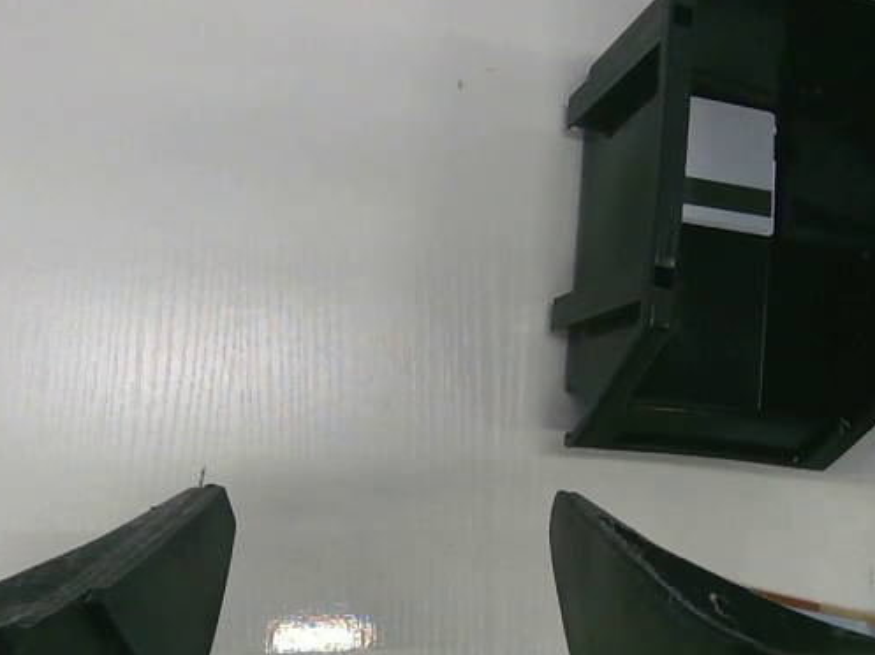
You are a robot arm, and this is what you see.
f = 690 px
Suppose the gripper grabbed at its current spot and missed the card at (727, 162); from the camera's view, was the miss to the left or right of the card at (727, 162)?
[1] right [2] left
[2] left
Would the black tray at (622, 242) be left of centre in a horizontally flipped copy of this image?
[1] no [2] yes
[2] yes
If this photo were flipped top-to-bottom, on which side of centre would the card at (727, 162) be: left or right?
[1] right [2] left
[1] right
